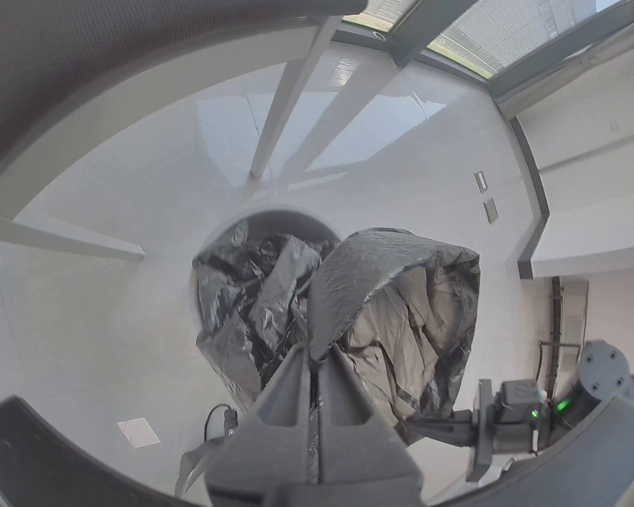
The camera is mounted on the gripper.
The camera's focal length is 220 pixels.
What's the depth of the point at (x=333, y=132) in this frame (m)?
0.599 m
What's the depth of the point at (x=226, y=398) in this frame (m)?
0.438 m
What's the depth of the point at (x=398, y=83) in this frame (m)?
0.764 m
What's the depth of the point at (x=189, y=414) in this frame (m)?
0.399 m
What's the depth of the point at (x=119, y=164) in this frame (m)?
0.357 m
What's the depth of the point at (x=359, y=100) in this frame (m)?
0.656 m
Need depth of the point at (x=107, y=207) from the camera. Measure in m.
0.349 m
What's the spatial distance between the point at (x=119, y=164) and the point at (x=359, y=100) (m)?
0.767 m
